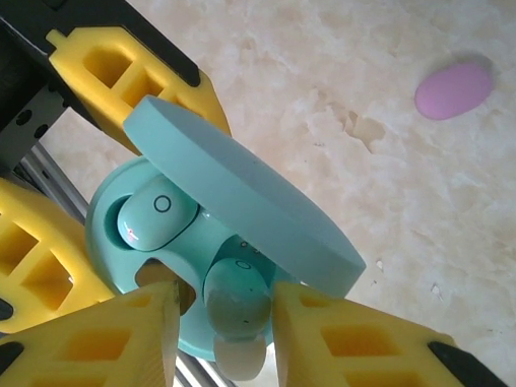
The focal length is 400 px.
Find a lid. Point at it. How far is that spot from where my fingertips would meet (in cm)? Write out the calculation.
Where the fingertips would meet: pixel (226, 300), depth ≈ 9.3 cm
Lid: pixel (227, 180), depth ≈ 7.4 cm
Ahead = object depth − fingertip depth = 7.4 − 9.3 = -1.9 cm
Right of the fingertips ≈ 0.0 cm
Down from the fingertips ≈ -3.0 cm
Total distance = √(ahead² + right² + down²) = √((-1.9)² + 0.0² + (-3.0)²) = 3.6 cm
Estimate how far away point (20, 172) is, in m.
0.51
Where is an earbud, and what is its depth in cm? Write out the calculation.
Location: (158, 210)
Edge pixels: (132, 194), (175, 236)
Size in the image = √((175 − 132)² + (236 − 194)²) = 60 px
Real size ≈ 1.5 cm
Depth = focal length × real size / size in the image = 400 × 1.5 / 60 = 10.0 cm
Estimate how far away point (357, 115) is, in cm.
38.8
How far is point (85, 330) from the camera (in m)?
0.07
